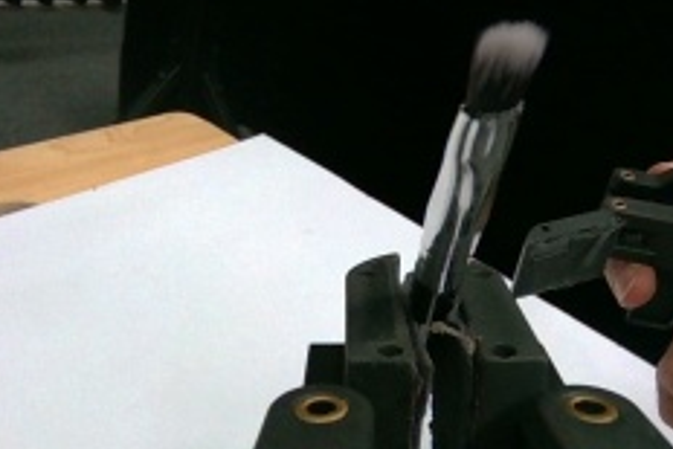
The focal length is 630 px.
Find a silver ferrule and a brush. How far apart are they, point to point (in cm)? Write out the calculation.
Silver ferrule: pixel (480, 137), depth: about 7.4 cm
Brush: pixel (512, 44), depth: about 6.9 cm
Gap in the image plane: about 0.9 cm
Depth gap = 7.4 - 6.9 = 0.5 cm
Total distance = sqrt(gap in the image plane^2 + depth gap^2) = sqrt(0.9^2 + 0.5^2) = 1.0 cm
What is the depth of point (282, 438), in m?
0.07
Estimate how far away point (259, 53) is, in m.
1.39
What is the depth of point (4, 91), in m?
1.72
